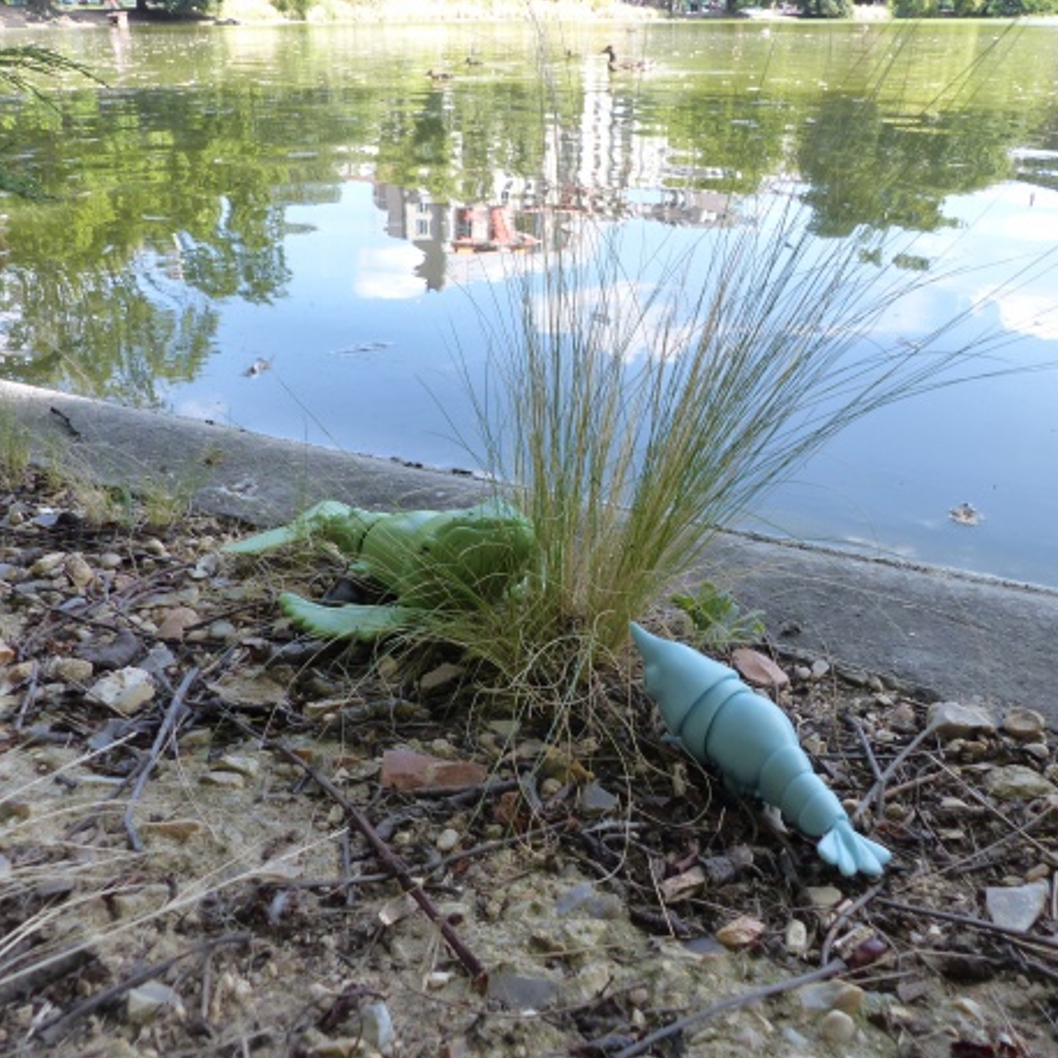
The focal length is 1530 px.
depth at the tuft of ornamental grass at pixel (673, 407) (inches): 30.2
